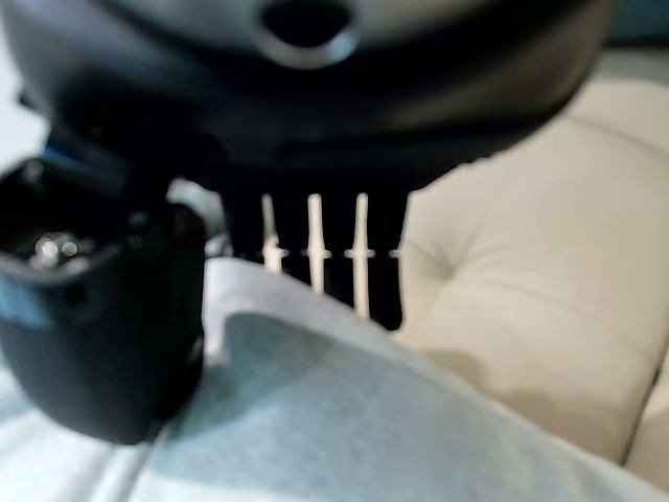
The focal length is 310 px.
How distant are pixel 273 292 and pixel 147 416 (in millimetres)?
50

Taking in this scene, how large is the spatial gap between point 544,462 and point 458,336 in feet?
0.735

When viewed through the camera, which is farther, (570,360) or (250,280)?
(570,360)

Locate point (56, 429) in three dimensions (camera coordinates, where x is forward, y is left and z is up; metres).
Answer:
(0.105, 0.094, -0.056)

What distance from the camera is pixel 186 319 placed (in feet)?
0.275

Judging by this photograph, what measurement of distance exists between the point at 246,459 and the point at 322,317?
5.2 centimetres

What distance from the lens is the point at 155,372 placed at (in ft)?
0.269

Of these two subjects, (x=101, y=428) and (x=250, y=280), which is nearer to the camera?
(x=101, y=428)

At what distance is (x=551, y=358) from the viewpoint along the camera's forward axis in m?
0.268

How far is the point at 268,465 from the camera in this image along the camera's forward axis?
101mm

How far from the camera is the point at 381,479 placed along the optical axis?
0.320 feet

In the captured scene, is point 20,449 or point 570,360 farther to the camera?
point 570,360

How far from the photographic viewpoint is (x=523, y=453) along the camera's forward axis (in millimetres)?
77

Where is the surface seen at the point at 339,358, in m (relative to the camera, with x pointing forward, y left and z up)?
(0.112, -0.002, -0.034)

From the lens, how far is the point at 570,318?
27.9 centimetres

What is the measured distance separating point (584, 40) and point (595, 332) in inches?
11.87

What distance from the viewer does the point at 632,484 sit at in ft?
0.323

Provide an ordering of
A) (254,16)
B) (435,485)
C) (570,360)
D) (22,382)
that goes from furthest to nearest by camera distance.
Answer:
(570,360) → (435,485) → (22,382) → (254,16)

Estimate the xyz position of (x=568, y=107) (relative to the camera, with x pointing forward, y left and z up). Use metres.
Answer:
(0.065, -0.049, 0.032)

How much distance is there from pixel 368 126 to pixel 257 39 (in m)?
0.022

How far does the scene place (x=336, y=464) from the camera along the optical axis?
10.0cm

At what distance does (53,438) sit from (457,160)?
0.150 m

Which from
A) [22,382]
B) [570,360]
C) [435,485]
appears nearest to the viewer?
[22,382]
